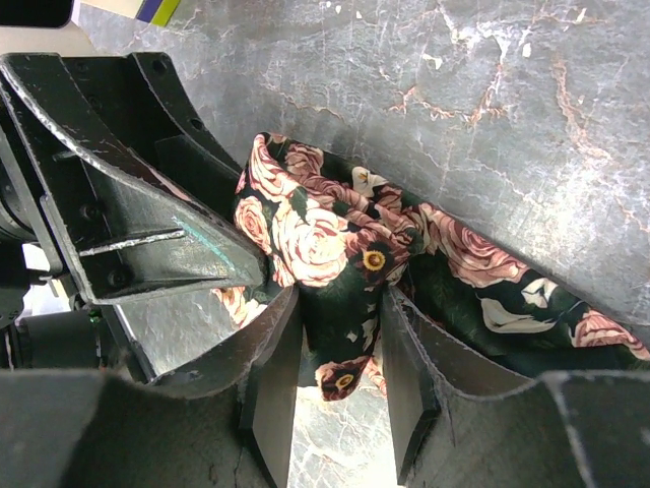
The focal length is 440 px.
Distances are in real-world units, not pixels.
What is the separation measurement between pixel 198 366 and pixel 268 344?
1.6 cm

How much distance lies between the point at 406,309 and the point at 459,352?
30 mm

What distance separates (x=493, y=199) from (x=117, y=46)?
1.227ft

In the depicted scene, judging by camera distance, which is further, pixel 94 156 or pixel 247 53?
pixel 247 53

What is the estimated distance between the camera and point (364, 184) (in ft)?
0.557

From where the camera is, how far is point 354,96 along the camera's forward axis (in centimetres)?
18.1

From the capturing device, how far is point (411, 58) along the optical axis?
0.159m

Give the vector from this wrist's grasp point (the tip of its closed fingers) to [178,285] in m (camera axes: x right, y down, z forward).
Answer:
(-0.064, -0.001, 0.028)

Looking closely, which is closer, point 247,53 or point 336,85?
point 336,85

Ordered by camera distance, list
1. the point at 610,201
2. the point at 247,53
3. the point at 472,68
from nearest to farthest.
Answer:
the point at 610,201
the point at 472,68
the point at 247,53

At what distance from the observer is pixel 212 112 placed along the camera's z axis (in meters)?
0.269

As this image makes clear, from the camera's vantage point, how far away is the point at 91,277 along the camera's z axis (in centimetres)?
18.4

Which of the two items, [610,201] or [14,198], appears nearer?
[610,201]

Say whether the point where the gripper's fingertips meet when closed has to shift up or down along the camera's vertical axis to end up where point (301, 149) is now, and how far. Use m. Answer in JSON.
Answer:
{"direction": "up", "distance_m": 0.052}

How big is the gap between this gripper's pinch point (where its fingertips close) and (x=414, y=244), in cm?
3.1

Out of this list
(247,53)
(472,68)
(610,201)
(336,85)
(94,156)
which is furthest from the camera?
(247,53)

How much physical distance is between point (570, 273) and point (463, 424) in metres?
0.092

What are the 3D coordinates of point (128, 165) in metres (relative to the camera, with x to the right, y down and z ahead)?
(-0.074, -0.030, 0.169)

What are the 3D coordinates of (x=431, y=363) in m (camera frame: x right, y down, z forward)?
(0.020, 0.022, 0.082)

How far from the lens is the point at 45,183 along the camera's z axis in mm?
173

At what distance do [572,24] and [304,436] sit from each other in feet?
0.658

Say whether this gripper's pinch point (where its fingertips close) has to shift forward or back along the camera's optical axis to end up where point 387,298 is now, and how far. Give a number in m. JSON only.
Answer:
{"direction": "back", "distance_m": 0.019}

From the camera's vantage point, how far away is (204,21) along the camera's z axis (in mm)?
271

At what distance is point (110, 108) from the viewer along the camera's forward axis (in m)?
0.197

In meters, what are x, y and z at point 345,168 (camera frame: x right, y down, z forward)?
(0.009, -0.031, 0.179)

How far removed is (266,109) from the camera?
22.8 cm

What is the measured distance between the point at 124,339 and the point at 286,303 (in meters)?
0.323
